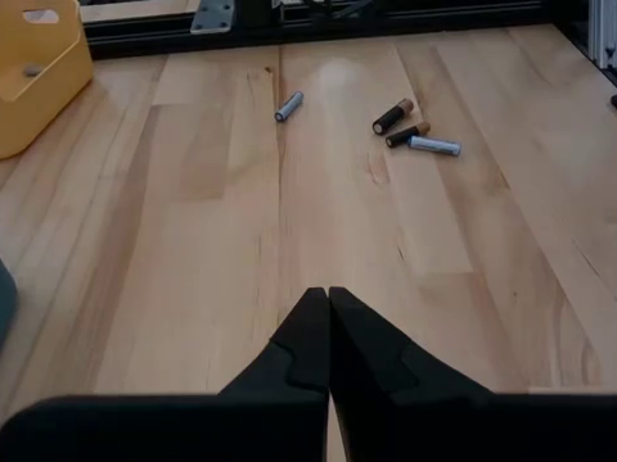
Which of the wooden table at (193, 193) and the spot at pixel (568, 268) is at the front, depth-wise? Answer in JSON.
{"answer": "spot at pixel (568, 268)"}
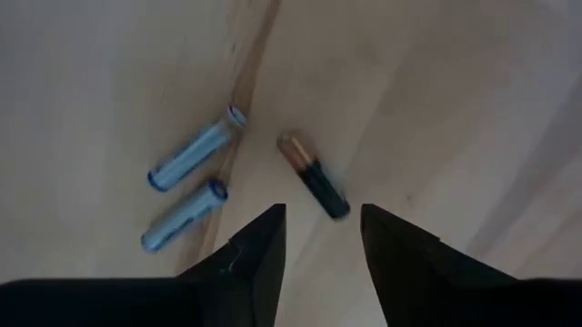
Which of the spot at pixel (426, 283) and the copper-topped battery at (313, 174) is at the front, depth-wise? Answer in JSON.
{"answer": "spot at pixel (426, 283)"}
